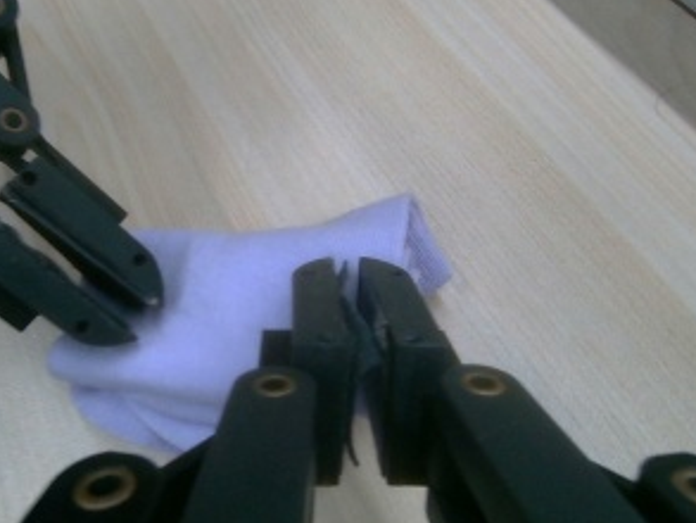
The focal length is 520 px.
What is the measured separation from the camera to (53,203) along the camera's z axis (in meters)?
0.096

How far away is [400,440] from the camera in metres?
0.071

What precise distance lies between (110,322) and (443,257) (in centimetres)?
8.4

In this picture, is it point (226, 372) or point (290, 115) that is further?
point (290, 115)

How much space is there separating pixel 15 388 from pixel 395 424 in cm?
11.7

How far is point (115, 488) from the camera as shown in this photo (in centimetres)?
5.2

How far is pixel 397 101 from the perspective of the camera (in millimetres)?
167

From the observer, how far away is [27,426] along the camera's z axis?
0.425 ft

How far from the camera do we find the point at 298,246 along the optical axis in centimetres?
10.3

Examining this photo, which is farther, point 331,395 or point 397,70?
point 397,70

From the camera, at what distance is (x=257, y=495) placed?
4.7 cm

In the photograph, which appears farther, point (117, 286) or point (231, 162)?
point (231, 162)

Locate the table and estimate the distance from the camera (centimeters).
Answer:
(530, 196), 15.3 centimeters

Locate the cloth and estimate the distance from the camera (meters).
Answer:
(248, 291), 0.100 meters

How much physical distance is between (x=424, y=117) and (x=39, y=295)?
4.72 inches

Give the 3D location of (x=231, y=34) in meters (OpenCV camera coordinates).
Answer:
(-0.041, -0.080, 0.180)

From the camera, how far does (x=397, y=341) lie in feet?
0.228

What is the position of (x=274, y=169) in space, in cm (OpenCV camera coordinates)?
(-2.3, -2.8, 15.8)

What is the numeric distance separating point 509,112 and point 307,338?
0.400 ft
